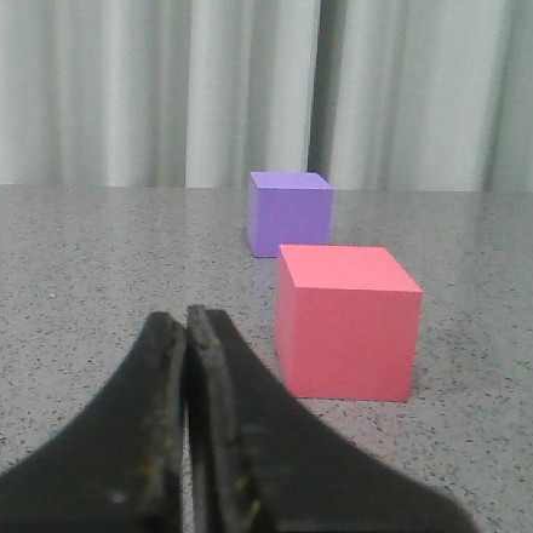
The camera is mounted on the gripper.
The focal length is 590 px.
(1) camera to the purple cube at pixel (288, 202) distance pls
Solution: 18.7 inches.
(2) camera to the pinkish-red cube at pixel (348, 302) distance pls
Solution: 11.1 inches.
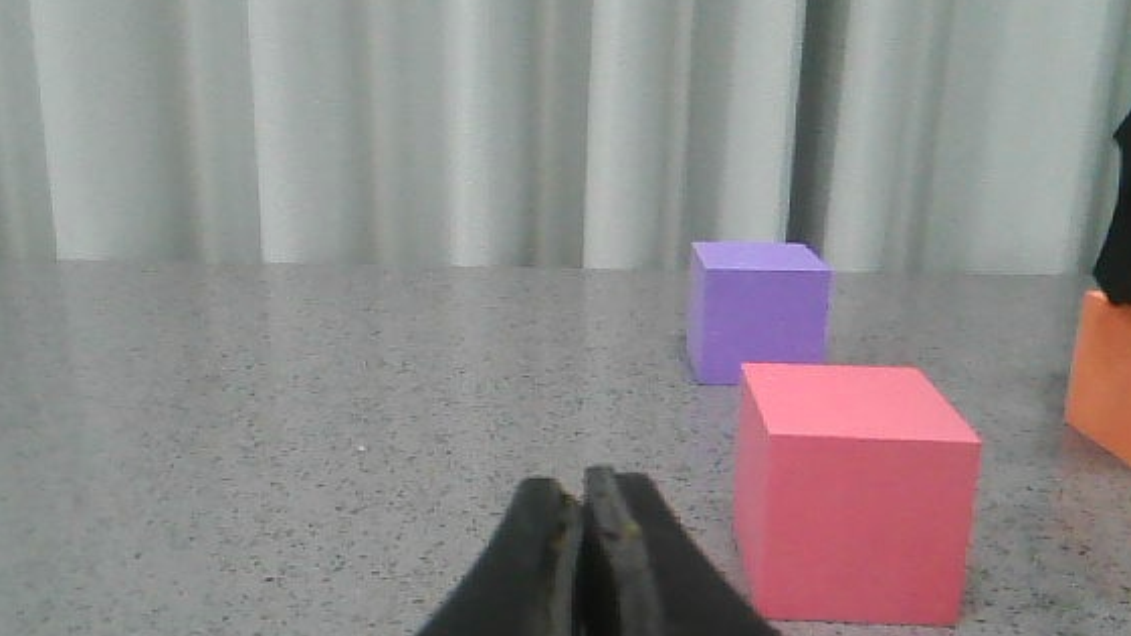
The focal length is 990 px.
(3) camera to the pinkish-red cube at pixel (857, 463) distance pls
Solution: 11.1 inches.
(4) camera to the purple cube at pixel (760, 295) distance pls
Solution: 18.7 inches.
